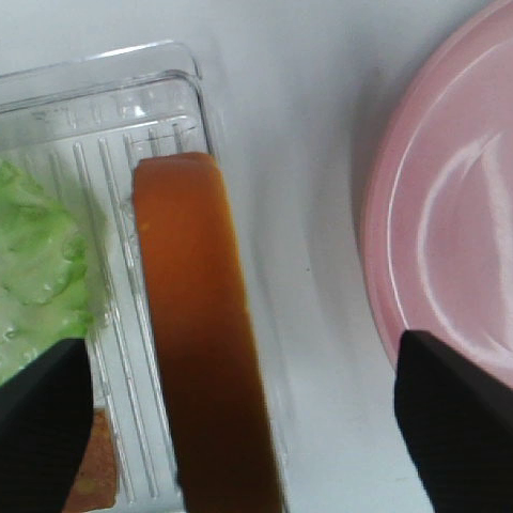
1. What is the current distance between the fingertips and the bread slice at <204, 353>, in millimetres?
About 30 mm from the bread slice at <204, 353>.
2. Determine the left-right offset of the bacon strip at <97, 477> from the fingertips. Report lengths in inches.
About 2.4 in left.
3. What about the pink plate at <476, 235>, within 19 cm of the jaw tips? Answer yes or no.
Yes
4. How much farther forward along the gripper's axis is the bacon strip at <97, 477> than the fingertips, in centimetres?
The bacon strip at <97, 477> is 7.9 cm ahead.
